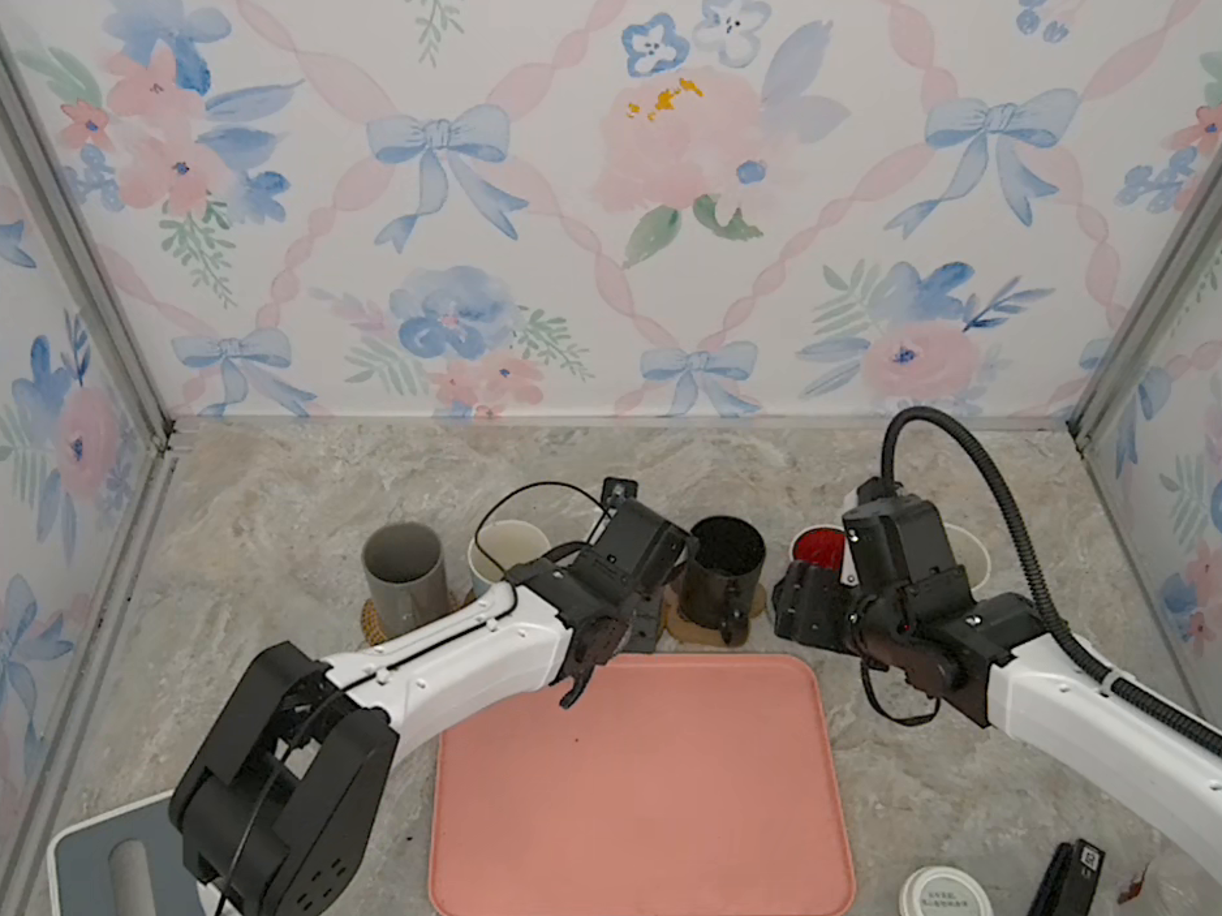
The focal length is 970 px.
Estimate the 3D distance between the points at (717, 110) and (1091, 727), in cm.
67.9
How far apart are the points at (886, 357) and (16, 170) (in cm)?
97.5
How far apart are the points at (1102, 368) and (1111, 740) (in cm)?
81.3
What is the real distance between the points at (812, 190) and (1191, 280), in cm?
43.2
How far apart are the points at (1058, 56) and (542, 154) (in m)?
0.496
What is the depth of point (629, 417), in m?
1.256
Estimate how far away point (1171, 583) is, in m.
1.110
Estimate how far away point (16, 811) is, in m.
0.961
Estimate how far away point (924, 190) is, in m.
1.020
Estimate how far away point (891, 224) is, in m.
1.059
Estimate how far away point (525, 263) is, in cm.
109.0
